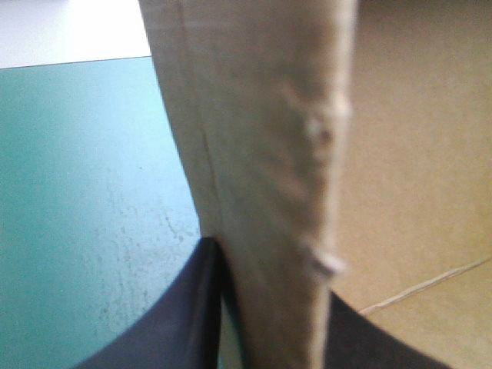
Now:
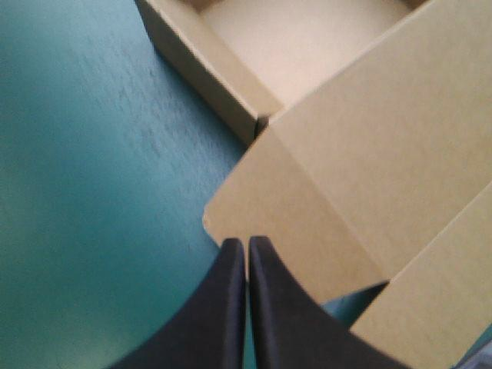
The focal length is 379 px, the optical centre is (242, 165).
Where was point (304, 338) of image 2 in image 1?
on the gripper
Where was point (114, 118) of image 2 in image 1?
[67, 348]
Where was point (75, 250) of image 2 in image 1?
out of view
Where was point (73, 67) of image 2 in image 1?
[46, 267]
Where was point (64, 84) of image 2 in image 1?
[27, 287]
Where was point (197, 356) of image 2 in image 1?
on the gripper
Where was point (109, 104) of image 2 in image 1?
[67, 328]
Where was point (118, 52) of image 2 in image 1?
[102, 263]
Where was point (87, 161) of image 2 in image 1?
out of view
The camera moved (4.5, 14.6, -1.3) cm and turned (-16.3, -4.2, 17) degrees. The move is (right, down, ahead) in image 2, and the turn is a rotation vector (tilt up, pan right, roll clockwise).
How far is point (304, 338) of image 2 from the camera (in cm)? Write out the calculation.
In image 1: it moves with the camera, so can't triangulate
Depth ≈ 6.6 cm
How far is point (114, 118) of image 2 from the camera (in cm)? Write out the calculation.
In image 1: (67, 348)
Lens distortion: small
Without the rotation = (67, 348) rotated by (16.3, 4.2, -17) degrees = (153, 260)
Parallax in y = 260 - 118 = 142 px
Pixels from centre = 260 - 165 = 95 px
Depth = (focal length · move down - pixels from centre · move ahead) / parallax = (379 · 14.6 - 95 · (-1.3)) / 142 = (5533.4 - (-123.5)) / 142 = 5656.9 / 142 = 39.8 cm
